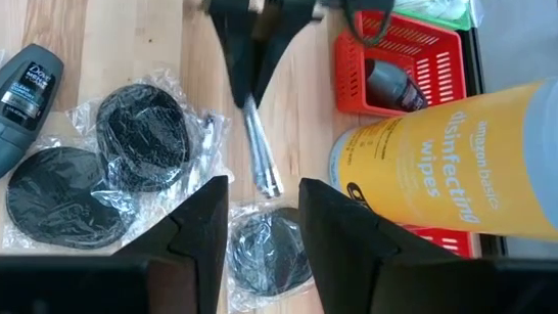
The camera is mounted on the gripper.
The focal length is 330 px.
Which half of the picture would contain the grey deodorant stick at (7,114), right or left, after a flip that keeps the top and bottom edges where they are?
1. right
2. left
1. right
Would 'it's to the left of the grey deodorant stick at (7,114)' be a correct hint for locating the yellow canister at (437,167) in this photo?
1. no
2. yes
1. no
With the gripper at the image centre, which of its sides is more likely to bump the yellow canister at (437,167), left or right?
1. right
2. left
1. right
